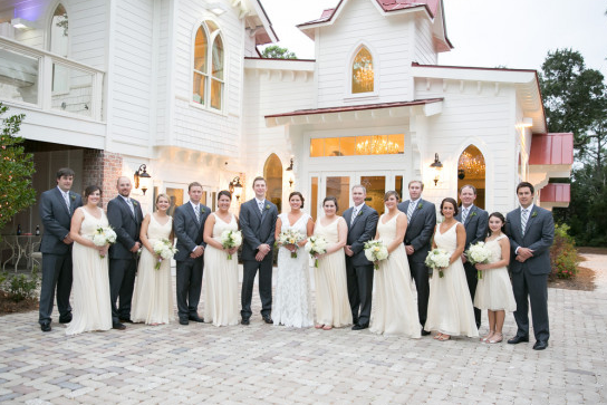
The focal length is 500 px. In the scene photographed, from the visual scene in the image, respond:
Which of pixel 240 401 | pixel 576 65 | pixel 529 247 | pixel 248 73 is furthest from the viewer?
pixel 576 65

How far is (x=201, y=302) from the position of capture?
914 centimetres

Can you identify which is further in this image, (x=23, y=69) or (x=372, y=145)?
(x=372, y=145)

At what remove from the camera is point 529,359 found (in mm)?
5895

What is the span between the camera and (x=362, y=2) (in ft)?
49.8

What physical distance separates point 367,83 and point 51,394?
12517 mm

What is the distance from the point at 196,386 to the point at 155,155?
9789 mm

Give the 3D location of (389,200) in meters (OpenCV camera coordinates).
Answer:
(1.22, -0.03, 7.13)

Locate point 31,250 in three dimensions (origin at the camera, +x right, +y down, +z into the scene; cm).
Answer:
(-667, 118, 1225)

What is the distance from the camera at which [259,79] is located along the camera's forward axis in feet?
54.2

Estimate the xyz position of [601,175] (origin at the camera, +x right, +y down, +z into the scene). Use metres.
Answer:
(24.58, -2.20, 41.91)

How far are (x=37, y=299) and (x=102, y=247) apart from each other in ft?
9.44

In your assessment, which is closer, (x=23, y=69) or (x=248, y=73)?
(x=23, y=69)

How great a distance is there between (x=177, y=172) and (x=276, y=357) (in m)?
9.69

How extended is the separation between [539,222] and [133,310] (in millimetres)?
5740

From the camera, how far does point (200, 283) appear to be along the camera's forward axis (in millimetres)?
7537

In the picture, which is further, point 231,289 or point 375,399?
point 231,289

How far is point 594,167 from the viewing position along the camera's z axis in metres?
47.5

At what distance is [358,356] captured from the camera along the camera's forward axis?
5810 mm

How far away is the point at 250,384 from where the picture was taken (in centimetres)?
472

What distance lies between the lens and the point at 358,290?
757cm

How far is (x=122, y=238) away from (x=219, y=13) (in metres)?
9.62

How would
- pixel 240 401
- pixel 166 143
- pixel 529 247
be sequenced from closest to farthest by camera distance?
pixel 240 401 → pixel 529 247 → pixel 166 143
